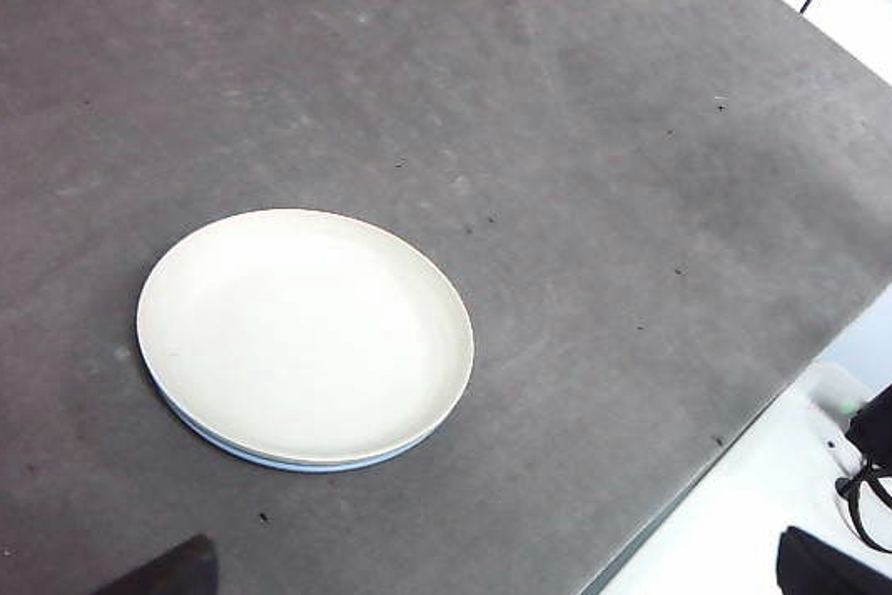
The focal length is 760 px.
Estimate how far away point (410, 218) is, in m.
0.589
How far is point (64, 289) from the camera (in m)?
0.475
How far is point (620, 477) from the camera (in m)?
0.513
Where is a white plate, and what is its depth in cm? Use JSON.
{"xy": [303, 335], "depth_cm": 50.0}
